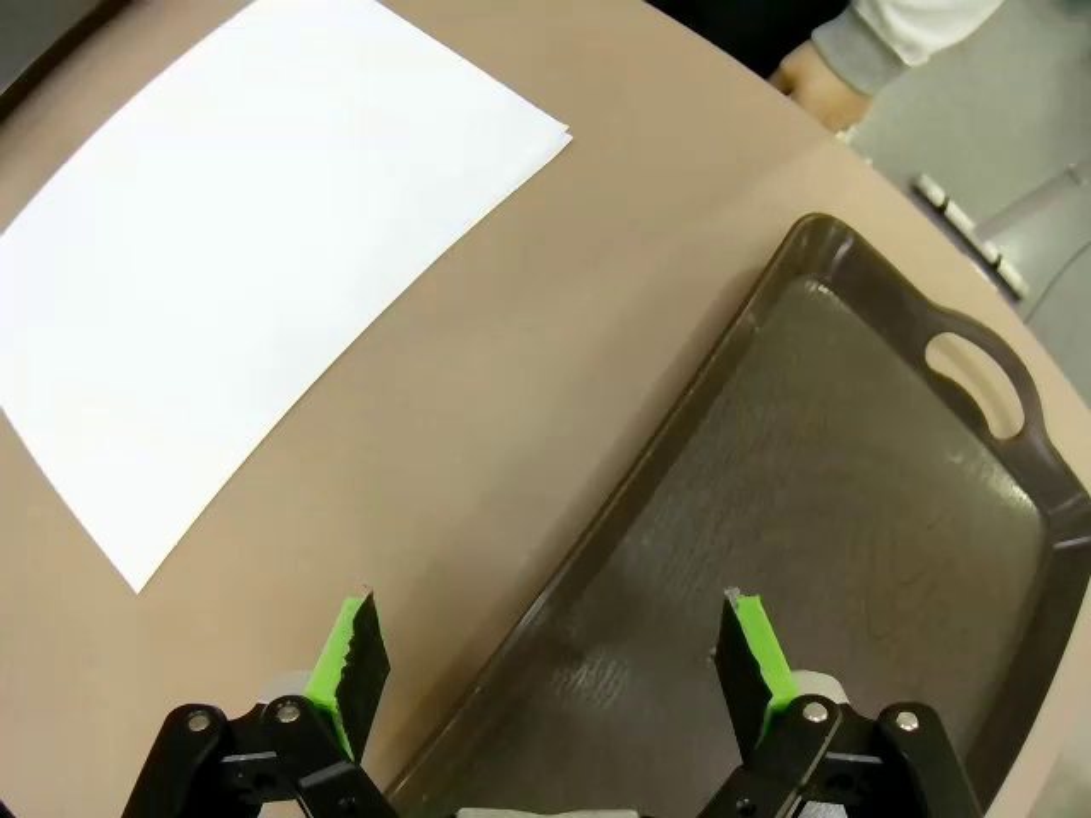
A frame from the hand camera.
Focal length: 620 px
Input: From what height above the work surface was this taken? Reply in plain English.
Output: It's 254 millimeters up.
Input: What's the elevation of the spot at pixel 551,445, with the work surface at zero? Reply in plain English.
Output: It's 0 millimeters up.
